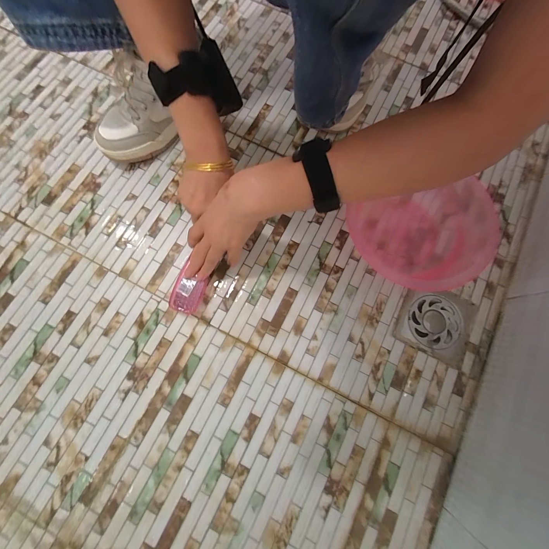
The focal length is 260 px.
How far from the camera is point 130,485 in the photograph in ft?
1.062

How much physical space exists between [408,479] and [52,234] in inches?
24.26

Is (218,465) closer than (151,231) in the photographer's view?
Yes

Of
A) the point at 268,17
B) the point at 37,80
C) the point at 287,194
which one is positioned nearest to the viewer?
the point at 287,194

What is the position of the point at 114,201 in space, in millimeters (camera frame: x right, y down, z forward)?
(-259, -119, 416)

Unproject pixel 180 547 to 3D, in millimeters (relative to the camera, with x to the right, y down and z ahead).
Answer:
(-113, 329, 310)

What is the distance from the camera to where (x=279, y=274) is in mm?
393

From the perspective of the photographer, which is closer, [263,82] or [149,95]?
[149,95]

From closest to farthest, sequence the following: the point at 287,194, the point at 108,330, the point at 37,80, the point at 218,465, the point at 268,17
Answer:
1. the point at 287,194
2. the point at 218,465
3. the point at 108,330
4. the point at 37,80
5. the point at 268,17

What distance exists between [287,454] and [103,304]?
0.333 metres

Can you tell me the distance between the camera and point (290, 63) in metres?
0.494

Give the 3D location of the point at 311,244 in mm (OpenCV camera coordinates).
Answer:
(59, -47, 407)

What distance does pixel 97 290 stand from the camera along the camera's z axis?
382mm

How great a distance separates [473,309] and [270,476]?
0.375 m

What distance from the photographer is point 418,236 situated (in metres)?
0.400

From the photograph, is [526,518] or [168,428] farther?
[168,428]

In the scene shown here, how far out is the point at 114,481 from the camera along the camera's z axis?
324 millimetres

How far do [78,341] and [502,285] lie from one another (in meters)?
0.640

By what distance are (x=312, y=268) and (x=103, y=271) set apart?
31.7cm

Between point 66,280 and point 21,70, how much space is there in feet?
1.388

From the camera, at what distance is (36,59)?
1.565 ft

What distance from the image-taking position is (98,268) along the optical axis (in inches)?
15.31

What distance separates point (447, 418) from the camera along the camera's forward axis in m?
0.351
